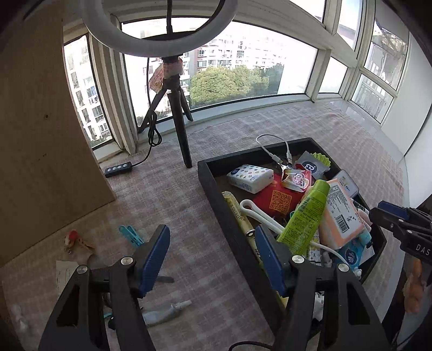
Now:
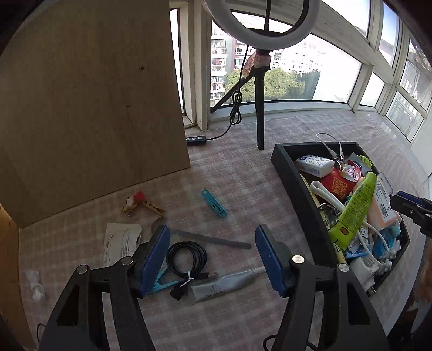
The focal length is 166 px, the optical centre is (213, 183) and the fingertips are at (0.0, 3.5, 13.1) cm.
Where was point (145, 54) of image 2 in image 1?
[47, 101]
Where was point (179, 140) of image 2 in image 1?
[95, 176]
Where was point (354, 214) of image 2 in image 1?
[295, 238]
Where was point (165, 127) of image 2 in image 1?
[80, 166]
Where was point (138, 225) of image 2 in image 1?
[76, 263]
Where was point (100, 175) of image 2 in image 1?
[41, 218]
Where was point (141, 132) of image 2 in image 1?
[61, 176]
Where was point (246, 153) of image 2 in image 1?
[171, 174]
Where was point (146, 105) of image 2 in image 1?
[57, 150]
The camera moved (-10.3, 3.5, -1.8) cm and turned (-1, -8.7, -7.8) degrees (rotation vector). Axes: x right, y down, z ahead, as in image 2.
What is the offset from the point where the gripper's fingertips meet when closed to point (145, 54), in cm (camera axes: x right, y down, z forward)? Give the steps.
Same point in image 1: (47, 101)
Lens distortion: too large to triangulate
Estimated depth ≈ 17.0 cm
Right of the camera ≈ -9.7 cm
Down from the camera ≈ -18.5 cm
Offset = (right, down, depth) - fingertips = (-9.7, -18.5, 17.0) - (0.0, 3.5, 13.1) = (-9.7, -22.0, 3.9) cm
Is that point where the fingertips would close? no
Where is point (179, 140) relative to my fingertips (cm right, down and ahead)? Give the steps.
Same point in image 1: (95, 176)
Lens distortion: too large to triangulate
Estimated depth ≈ 28.4 cm
Right of the camera ≈ -6.1 cm
Down from the camera ≈ -7.6 cm
Offset = (right, down, depth) - fingertips = (-6.1, -7.6, 28.4) - (0.0, 3.5, 13.1) = (-6.1, -11.1, 15.3) cm
Is that point where the fingertips would close? no
